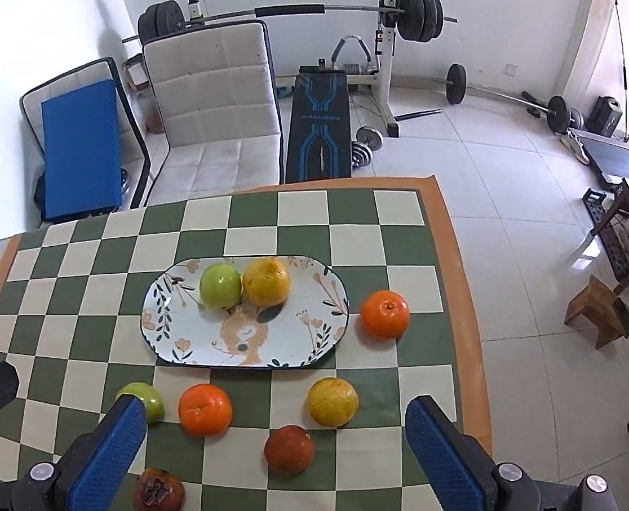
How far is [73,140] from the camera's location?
0.877m

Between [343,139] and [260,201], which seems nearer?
[260,201]

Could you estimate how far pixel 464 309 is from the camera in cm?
45.1

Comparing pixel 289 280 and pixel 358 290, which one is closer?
pixel 289 280

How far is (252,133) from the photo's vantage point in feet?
3.664

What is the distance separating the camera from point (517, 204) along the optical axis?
155.3cm

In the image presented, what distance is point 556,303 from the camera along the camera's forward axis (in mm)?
1246

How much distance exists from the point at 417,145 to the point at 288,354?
5.437 feet

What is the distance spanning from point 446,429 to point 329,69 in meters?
2.143

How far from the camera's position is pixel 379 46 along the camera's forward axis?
1.686 meters

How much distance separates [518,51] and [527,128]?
0.571 meters

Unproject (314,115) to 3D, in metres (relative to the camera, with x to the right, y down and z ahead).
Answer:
(0.012, -0.685, 1.609)

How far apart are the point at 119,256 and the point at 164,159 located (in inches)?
28.79

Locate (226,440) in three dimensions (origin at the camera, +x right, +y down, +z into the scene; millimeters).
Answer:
(-101, 216, 357)

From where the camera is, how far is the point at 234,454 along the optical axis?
13.70 inches

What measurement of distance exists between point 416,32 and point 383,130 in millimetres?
607

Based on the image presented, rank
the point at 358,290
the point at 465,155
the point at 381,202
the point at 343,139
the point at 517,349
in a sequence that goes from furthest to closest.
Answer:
the point at 465,155 > the point at 343,139 > the point at 517,349 > the point at 381,202 > the point at 358,290

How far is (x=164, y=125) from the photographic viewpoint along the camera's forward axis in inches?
41.72

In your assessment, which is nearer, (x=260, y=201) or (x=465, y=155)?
(x=260, y=201)

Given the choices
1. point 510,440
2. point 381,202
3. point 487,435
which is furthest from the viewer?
point 510,440

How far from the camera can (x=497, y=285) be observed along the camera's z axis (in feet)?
4.243

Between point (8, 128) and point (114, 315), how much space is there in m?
0.968

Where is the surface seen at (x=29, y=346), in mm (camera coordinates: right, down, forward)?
(-466, 135, 414)
